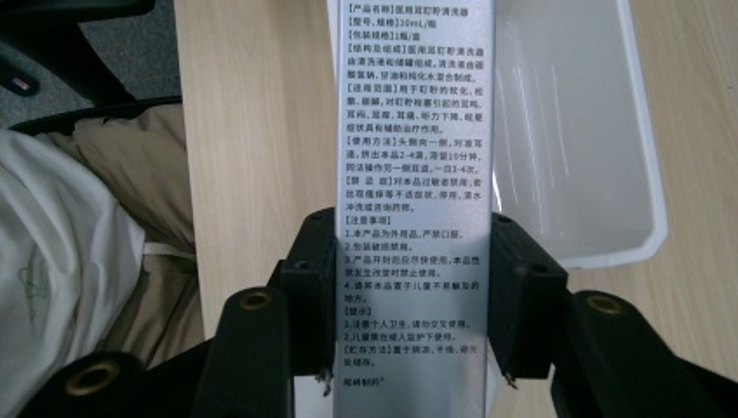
Point (249, 154) from the carton at (415, 131), distance? Reply in plain English.

From point (249, 154) to the carton at (415, 131) it is 29.5 centimeters.

Camera-to-point (509, 28) range? Reply in plain English.

The estimated depth of point (509, 28) from the camera is 35.6 centimeters.

Find the depth of point (514, 364). Reply in plain English.

The depth of point (514, 364) is 7.6 centimeters.

How far away from the viewer does the carton at (415, 131) sit? Reply in plain English.

Relative to the camera, the carton at (415, 131) sits at a depth of 8.6 centimeters.

Is the separation between point (249, 154) and the camera under 20 centimeters? Answer yes or no.

No

Please report the distance between the lens and point (141, 157). Reply in plain English.

Measured from the camera, point (141, 157) is 42.6 centimeters away.

Checking: how far is point (268, 312) from my camera right now? Reply in plain English.

From where the picture was taken, point (268, 312) is about 6.5 centimeters away.

